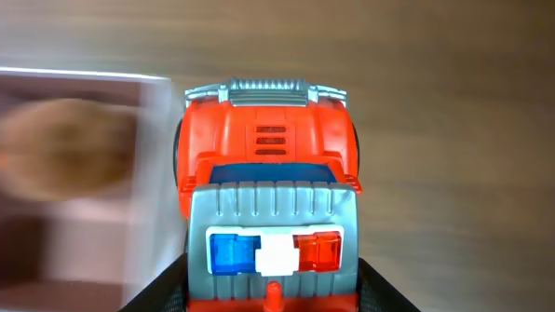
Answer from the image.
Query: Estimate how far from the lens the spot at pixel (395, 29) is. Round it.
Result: About 34 centimetres
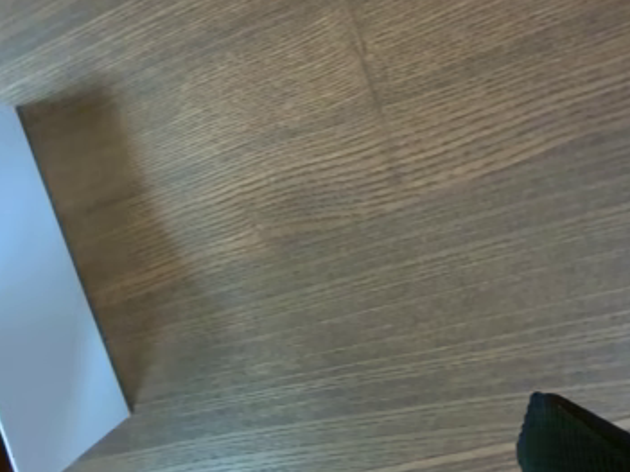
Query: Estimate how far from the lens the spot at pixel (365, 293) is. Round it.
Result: About 29 centimetres
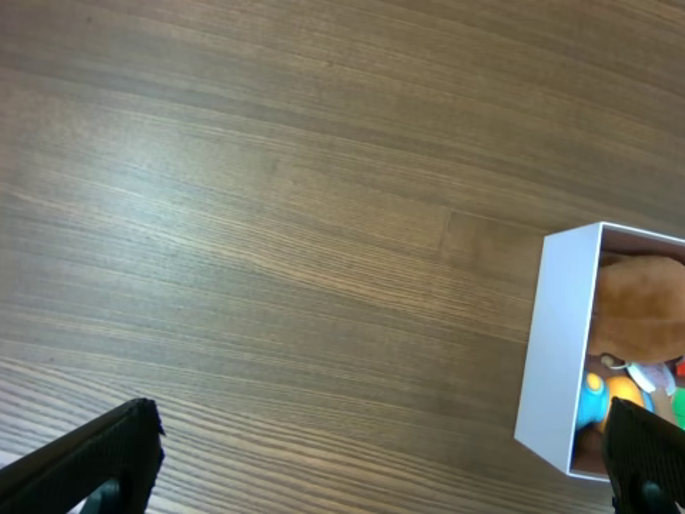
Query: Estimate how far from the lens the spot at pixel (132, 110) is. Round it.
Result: About 43 centimetres
